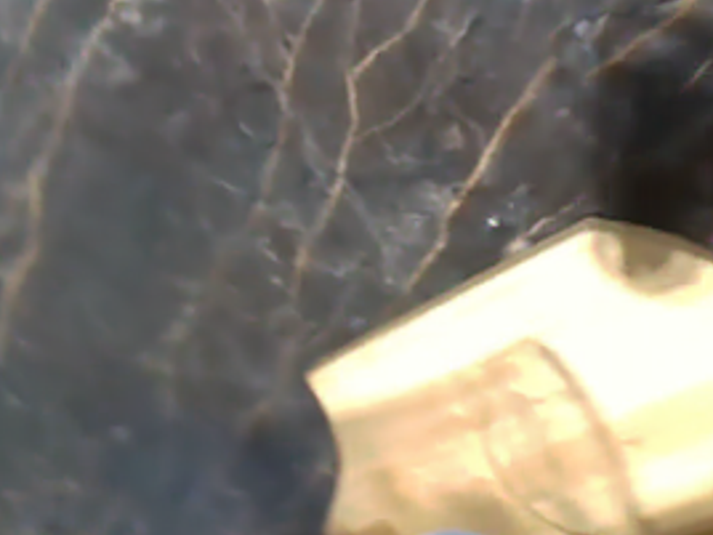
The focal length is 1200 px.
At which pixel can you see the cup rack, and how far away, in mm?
[591,437], 408 mm

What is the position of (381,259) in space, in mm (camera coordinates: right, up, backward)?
(9, 3, -405)

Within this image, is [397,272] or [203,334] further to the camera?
[203,334]

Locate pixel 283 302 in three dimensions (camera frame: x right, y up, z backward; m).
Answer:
(-0.026, -0.012, -0.424)

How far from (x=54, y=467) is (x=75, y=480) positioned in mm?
10

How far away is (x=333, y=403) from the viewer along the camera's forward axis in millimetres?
432

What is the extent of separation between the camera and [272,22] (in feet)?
1.22

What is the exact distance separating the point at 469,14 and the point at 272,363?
15.2 cm

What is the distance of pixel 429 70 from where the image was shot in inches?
14.43

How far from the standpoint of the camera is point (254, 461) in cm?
46.7

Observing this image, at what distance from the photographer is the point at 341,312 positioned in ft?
1.38

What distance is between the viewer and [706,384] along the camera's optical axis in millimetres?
387

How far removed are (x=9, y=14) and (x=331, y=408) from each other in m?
0.17

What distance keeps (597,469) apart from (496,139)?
124 millimetres

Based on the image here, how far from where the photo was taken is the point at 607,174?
0.37 meters

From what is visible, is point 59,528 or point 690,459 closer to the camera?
point 690,459

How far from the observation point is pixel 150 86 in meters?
0.40

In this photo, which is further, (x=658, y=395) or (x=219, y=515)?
(x=219, y=515)
